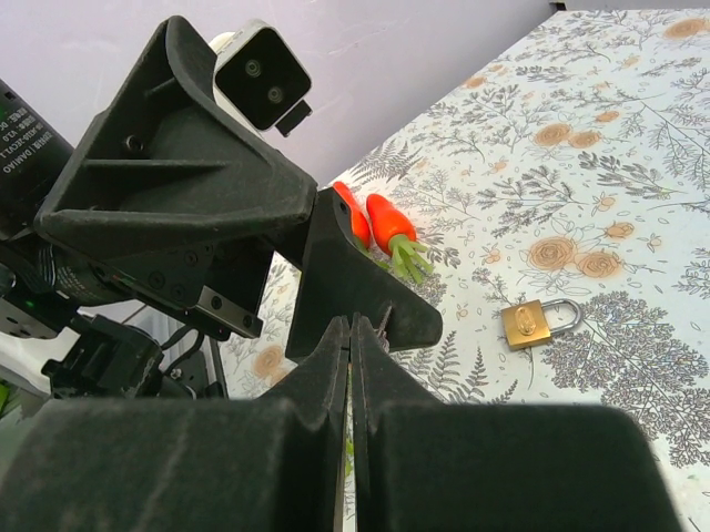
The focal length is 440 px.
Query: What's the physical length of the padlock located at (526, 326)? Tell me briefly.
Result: 5.8 cm end to end.
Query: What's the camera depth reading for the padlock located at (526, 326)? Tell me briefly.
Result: The camera is 33.3 cm from the padlock located at (526, 326).
